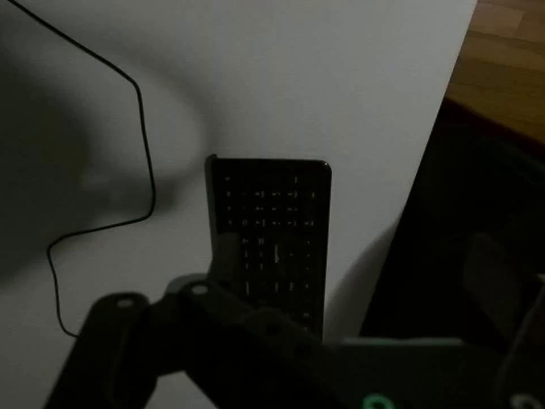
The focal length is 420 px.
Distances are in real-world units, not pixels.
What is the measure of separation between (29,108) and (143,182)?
15.8 cm

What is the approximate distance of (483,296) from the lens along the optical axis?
144mm

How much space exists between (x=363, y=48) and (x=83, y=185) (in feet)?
1.247

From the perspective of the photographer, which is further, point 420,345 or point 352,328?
point 352,328

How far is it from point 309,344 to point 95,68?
468 millimetres

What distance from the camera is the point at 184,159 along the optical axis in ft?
1.649

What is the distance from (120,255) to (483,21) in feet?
3.284

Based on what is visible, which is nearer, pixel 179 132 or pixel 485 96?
pixel 179 132

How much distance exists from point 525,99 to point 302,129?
0.914 m

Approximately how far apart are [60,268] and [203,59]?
37.9 centimetres

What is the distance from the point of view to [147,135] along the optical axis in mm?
494

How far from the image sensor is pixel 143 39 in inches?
17.49

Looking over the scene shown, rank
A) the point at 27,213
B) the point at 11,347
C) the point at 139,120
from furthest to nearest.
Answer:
1. the point at 11,347
2. the point at 27,213
3. the point at 139,120

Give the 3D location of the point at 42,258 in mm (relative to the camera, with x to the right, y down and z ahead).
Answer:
(-334, 79, 603)

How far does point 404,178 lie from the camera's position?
477mm

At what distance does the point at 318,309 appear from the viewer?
0.560m

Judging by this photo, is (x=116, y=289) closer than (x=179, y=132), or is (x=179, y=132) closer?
(x=179, y=132)

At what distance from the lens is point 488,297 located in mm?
141

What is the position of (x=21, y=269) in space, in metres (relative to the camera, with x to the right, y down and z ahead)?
(-0.373, 0.097, 0.617)

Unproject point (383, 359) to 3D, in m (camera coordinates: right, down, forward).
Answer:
(0.024, 0.034, 0.091)

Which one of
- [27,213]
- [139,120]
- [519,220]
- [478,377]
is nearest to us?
[478,377]

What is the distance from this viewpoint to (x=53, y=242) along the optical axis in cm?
58.6

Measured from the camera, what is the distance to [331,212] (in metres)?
0.509
